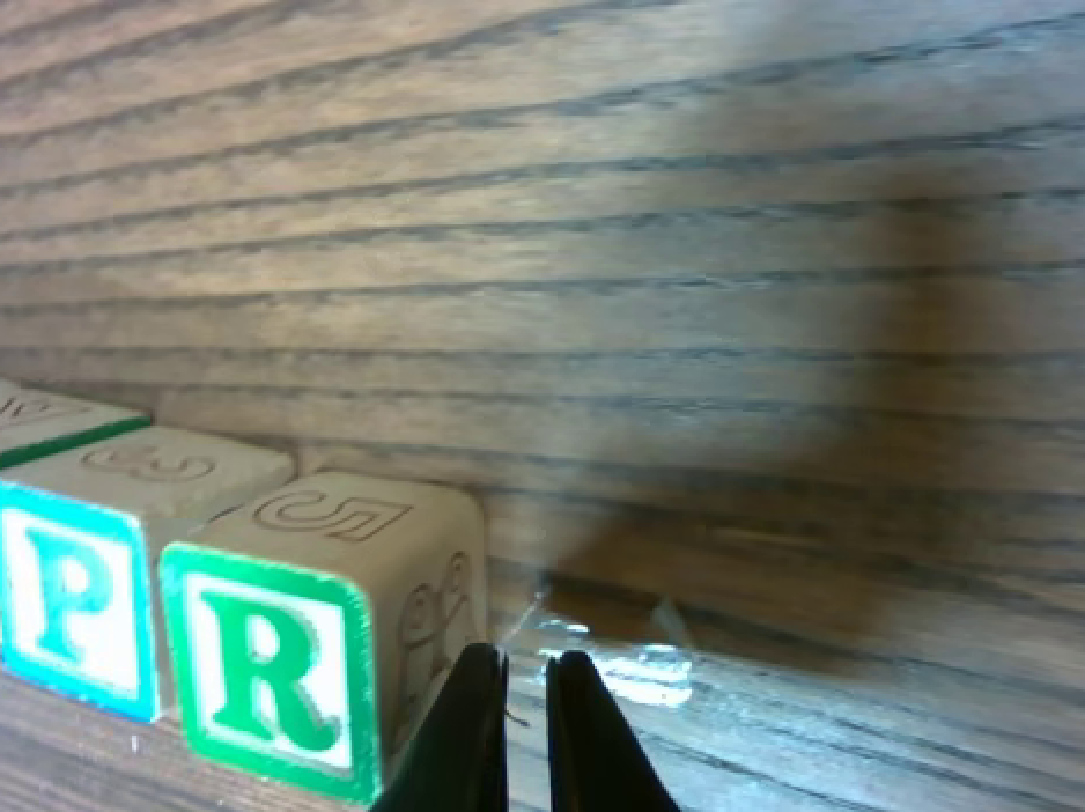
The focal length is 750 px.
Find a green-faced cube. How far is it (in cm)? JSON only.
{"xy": [322, 588], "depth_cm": 8.3}
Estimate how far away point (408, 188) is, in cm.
10.1
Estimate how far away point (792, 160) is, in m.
0.084
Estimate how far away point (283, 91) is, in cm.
10.5
